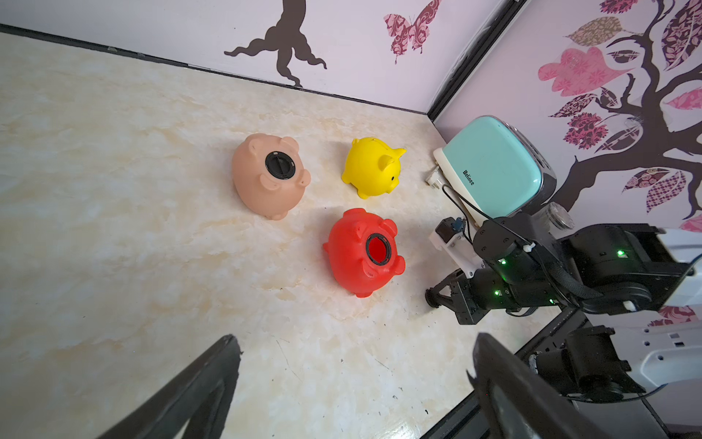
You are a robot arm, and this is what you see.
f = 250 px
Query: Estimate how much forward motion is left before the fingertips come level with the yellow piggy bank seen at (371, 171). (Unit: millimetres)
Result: 390 mm
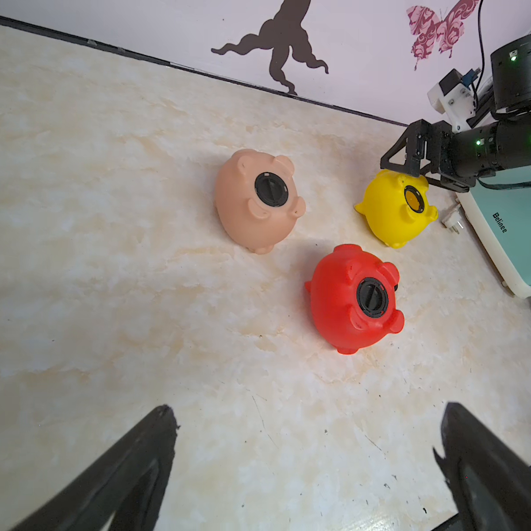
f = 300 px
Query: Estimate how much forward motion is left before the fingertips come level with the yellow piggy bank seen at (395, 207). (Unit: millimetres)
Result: 379 mm
